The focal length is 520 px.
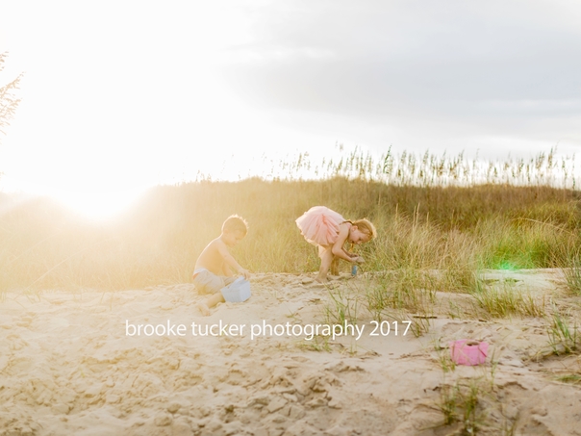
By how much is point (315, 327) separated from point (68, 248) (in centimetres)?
517

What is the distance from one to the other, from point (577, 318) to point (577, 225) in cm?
489

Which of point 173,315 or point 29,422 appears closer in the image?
point 29,422

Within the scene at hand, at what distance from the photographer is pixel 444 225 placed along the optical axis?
30.6ft

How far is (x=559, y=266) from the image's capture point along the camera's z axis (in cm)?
603

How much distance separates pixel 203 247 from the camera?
25.0 feet

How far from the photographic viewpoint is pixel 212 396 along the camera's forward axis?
2980mm

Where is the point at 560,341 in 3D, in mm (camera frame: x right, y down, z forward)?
(1768, 807, 3352)

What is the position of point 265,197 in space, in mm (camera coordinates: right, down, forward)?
(-523, -431, 11035)

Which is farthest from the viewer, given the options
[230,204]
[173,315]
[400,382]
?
[230,204]

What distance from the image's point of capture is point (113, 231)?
29.7 feet

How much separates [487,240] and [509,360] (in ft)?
14.4

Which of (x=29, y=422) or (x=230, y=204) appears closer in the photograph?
(x=29, y=422)

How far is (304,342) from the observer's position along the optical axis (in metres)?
3.73

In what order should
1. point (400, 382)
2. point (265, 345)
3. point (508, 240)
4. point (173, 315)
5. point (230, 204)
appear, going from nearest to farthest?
point (400, 382)
point (265, 345)
point (173, 315)
point (508, 240)
point (230, 204)

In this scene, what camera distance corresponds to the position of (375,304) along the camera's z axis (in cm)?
447

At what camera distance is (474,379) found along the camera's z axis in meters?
2.75

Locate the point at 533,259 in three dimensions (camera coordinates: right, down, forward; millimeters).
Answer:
(3217, 548, 6781)

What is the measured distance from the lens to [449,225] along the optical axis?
9424mm

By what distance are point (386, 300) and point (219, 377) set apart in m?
1.88

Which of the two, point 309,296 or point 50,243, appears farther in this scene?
point 50,243

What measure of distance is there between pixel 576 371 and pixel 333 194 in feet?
27.0

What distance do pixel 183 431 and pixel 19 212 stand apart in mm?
9635
